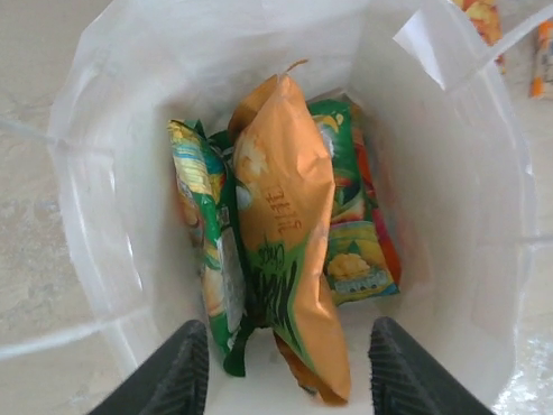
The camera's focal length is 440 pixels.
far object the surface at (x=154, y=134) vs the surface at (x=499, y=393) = the surface at (x=154, y=134)
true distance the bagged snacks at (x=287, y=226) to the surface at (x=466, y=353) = 11.6 cm
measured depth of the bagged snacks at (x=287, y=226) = 26.5 cm
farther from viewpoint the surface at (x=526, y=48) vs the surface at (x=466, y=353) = the surface at (x=526, y=48)
